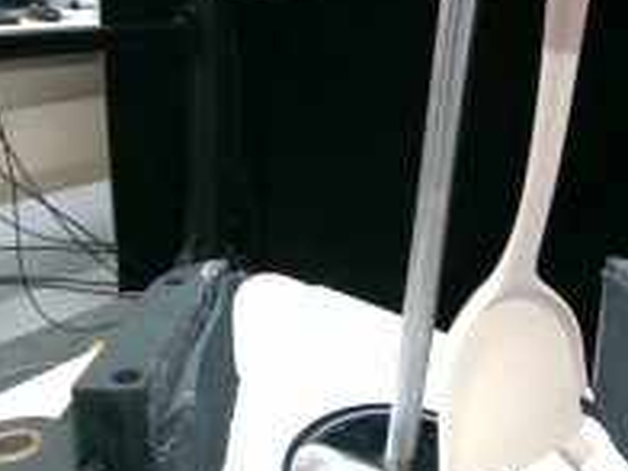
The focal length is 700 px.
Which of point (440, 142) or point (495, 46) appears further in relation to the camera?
point (495, 46)

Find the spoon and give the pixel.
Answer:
(514, 370)

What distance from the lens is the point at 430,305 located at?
0.374 m

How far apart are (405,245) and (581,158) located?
1.287 feet

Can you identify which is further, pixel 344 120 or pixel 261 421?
pixel 344 120

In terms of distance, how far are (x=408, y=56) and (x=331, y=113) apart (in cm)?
21.2

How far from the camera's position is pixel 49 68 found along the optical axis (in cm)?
168.6

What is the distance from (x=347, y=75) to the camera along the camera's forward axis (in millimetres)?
1316

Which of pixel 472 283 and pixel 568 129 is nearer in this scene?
pixel 568 129

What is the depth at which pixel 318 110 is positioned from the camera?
1387 millimetres

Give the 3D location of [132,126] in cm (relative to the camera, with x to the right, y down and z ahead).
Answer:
(-37.8, -22.8, 149.8)

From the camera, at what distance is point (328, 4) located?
4.248ft

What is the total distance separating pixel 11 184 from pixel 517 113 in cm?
119.3

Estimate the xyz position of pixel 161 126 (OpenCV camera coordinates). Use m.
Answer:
(-0.321, -0.231, 1.513)

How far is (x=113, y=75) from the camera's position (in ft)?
4.718

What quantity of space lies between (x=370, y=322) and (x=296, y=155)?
87.8cm

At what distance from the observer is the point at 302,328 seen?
1.985 ft

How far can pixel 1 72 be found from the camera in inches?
63.07
